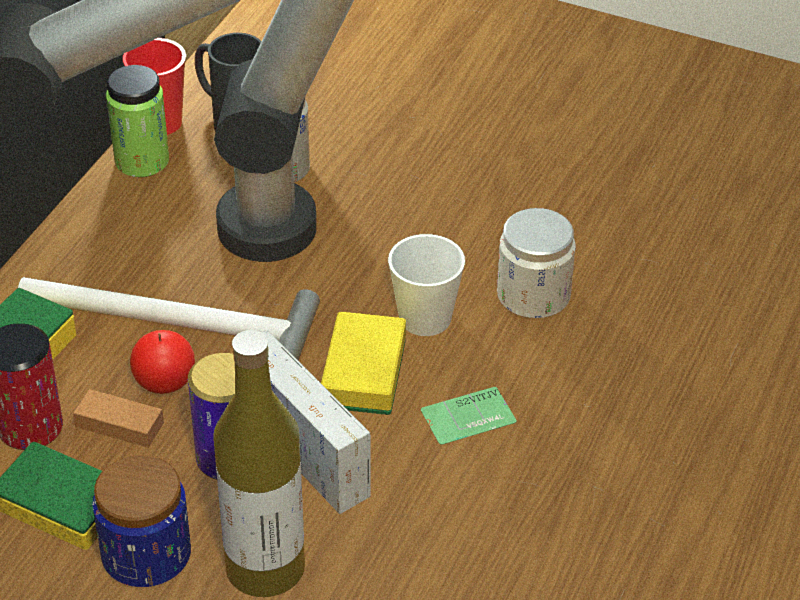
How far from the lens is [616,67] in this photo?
2379 millimetres

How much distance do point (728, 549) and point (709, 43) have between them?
0.82 meters

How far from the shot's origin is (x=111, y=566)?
1.77 meters

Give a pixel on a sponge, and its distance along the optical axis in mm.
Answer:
[51,494], 1829 mm

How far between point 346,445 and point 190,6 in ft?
1.52

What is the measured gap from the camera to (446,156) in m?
2.25

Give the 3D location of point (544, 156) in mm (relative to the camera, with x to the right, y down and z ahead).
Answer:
(172, -171, 2252)

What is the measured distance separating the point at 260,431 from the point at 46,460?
1.045 feet

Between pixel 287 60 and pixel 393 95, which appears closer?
pixel 287 60

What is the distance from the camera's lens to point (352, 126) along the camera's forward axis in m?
2.29

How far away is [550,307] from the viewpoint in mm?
2039

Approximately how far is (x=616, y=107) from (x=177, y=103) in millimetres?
534

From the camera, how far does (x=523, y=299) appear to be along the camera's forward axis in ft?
6.66

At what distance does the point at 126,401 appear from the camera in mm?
1930

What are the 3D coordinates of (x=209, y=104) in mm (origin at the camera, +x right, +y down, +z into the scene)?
(-233, -239, 2320)

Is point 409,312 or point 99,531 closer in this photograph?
point 99,531

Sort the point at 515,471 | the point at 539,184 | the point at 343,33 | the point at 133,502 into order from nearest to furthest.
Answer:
the point at 133,502, the point at 515,471, the point at 539,184, the point at 343,33

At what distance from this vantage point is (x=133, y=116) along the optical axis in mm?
2149
